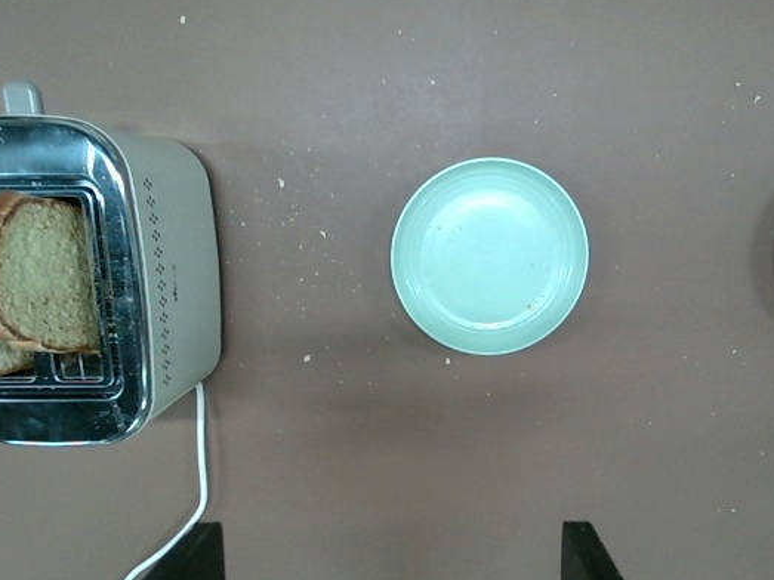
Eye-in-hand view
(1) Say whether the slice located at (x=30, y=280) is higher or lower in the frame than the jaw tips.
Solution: Higher.
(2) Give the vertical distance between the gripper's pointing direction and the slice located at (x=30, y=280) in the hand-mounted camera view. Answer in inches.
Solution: 2.7 inches up.
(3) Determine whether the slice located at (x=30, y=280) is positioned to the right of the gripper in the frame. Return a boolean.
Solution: False
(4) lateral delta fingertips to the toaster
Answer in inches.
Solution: 8.2 inches to the left.
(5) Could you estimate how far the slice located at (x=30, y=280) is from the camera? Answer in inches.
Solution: 15.1 inches.
